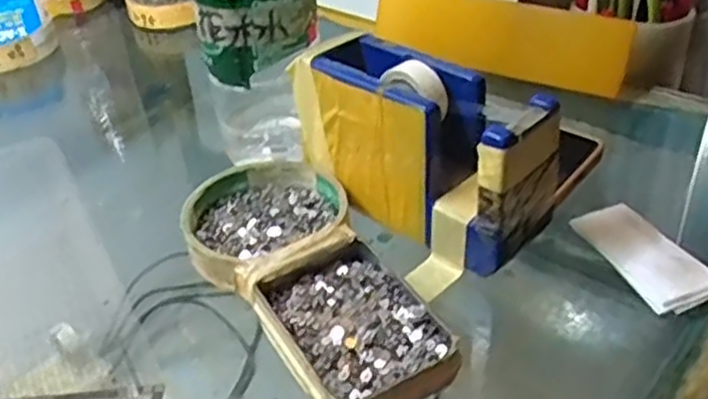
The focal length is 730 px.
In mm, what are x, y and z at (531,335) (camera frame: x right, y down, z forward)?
(137, 106, 570)

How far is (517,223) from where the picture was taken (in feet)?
1.087

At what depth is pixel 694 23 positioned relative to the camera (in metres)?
0.508

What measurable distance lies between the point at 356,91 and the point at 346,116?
0.018 m

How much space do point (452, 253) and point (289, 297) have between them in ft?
0.266

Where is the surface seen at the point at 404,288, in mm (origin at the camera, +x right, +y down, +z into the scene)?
(23, 40, 332)

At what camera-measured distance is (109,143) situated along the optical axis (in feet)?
2.524

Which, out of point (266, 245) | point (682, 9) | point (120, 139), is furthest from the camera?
point (120, 139)

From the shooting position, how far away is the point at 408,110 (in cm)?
33.3

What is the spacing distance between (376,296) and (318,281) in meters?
0.030

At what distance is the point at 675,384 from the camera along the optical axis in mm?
299

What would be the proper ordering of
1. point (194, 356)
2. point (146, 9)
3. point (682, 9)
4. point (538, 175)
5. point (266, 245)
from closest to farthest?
point (538, 175) → point (266, 245) → point (682, 9) → point (194, 356) → point (146, 9)

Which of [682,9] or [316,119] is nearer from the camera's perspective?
[316,119]

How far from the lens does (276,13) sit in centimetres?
36.8

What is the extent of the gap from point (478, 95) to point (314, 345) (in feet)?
0.451

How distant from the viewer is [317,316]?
32.5 cm

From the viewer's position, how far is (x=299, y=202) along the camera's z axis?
1.296ft

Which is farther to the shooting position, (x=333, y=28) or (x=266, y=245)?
(x=333, y=28)

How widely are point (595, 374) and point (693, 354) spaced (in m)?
0.247

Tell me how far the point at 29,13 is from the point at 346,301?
0.422m

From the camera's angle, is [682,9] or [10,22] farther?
[10,22]

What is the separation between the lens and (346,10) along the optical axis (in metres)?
0.624

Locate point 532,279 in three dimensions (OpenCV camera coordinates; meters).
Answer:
(0.146, 0.066, 0.600)
